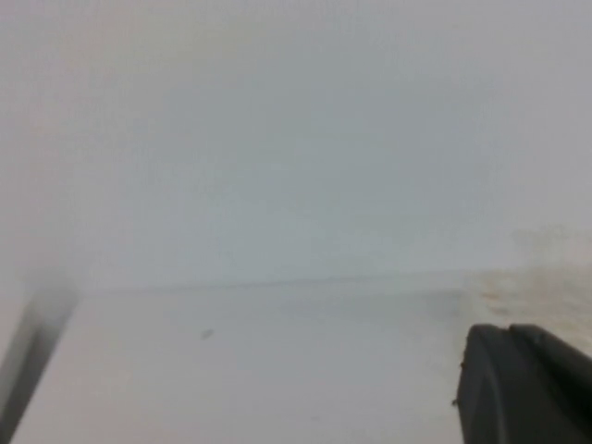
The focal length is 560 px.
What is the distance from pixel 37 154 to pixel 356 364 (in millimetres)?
267

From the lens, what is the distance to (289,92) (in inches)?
15.74

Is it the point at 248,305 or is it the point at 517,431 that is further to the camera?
the point at 248,305

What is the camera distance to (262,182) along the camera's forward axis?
429 millimetres

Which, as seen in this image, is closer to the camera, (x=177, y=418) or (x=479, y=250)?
(x=177, y=418)

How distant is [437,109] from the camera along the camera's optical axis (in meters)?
0.417

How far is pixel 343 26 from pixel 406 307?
0.677 feet

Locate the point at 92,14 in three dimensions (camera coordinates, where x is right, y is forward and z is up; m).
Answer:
(-0.130, 0.361, 0.136)

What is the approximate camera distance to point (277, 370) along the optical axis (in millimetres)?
374

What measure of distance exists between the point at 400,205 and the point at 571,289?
0.467ft

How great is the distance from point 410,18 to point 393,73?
38 millimetres

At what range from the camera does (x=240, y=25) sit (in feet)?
1.231

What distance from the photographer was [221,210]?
43.6 cm

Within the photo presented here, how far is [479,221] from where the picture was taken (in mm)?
460

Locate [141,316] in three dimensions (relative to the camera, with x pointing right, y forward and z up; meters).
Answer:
(-0.120, 0.434, -0.069)

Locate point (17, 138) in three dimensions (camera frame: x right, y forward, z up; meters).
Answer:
(-0.195, 0.395, 0.062)

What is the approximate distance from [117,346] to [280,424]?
143 mm

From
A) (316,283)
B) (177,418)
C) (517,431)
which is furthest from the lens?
(316,283)

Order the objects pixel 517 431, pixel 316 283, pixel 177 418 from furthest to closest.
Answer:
pixel 316 283, pixel 177 418, pixel 517 431

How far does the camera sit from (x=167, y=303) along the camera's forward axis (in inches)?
17.61

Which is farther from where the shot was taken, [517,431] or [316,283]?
[316,283]

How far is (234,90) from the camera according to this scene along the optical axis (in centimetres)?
39.5
